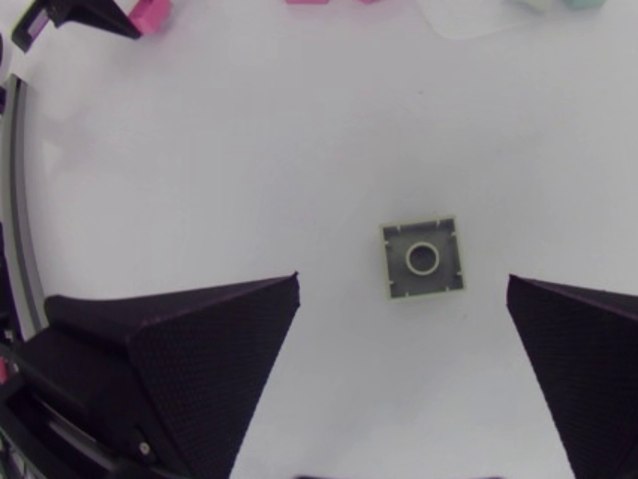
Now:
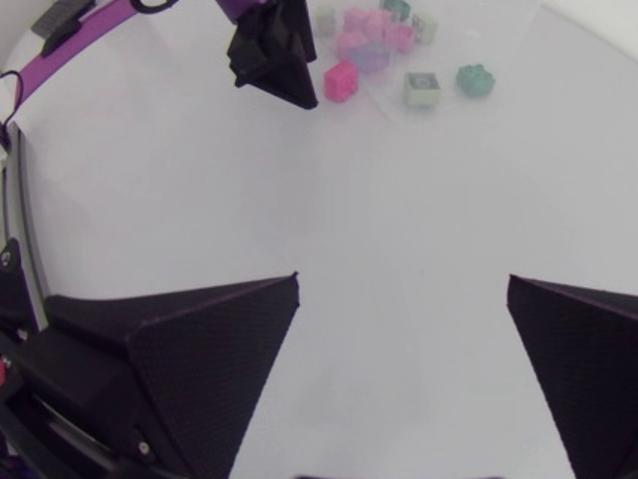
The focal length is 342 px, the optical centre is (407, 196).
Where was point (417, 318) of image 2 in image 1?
[441, 385]
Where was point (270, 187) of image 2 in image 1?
[247, 146]
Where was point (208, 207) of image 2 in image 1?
[170, 175]
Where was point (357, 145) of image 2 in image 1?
[387, 75]
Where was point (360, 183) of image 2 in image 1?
[384, 144]
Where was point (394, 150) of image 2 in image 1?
[449, 86]
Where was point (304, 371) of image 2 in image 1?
[279, 427]
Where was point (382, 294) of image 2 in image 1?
[395, 344]
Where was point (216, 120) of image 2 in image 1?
[196, 41]
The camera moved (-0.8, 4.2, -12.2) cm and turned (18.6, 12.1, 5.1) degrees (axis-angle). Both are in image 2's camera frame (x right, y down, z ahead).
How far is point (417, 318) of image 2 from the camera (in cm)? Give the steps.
Match in image 1: (441, 385)
Lens distortion: too large to triangulate
Estimated depth ≈ 22.8 cm
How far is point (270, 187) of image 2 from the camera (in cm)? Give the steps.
Match in image 1: (247, 146)
Lens distortion: too large to triangulate
Estimated depth ≈ 27.1 cm
